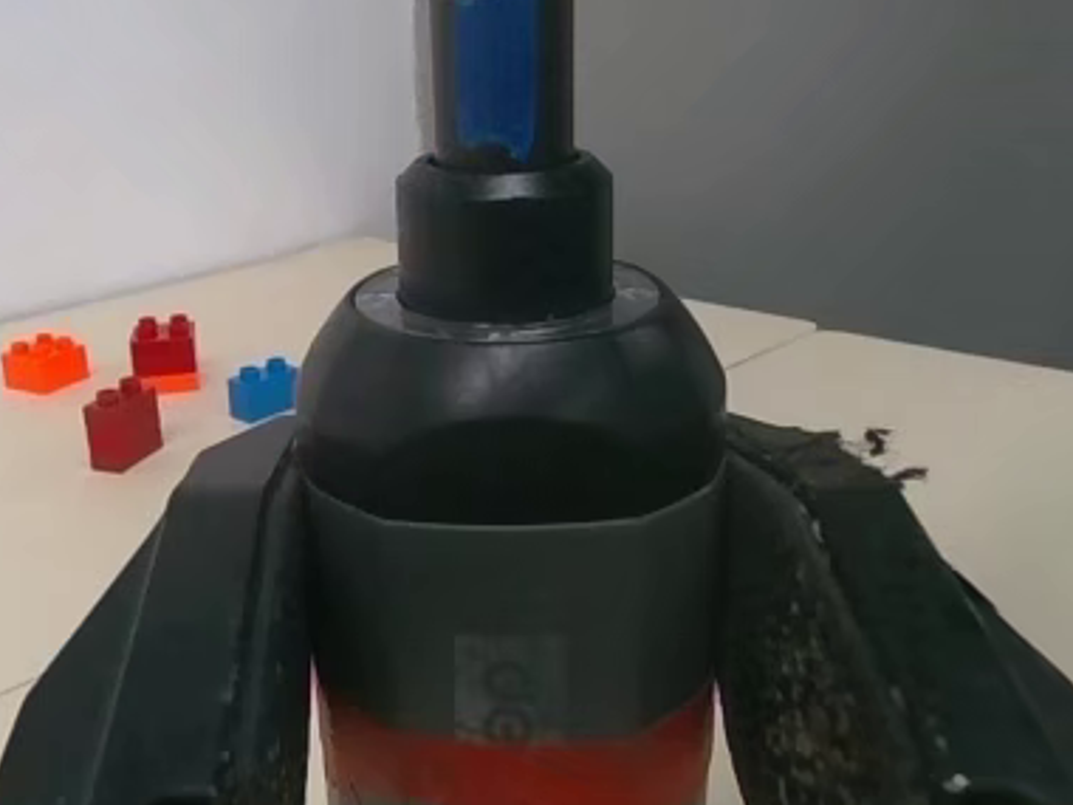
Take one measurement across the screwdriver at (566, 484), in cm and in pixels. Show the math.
True size ≈ 3.1 cm
Endpoints: (300, 484), (724, 484)
Apparent size = 724 − 300 = 424 px
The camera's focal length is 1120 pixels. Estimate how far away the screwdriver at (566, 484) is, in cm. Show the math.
Depth = focal length × true size ÷ apparent size = 1120 × 3.1 ÷ 424 = 8.2 cm
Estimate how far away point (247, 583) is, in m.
0.07
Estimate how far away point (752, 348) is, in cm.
57.8
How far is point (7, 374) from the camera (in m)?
0.57
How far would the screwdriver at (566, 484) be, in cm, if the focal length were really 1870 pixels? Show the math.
Depth = focal length × true size ÷ apparent size = 1870 × 3.1 ÷ 424 = 13.7 cm
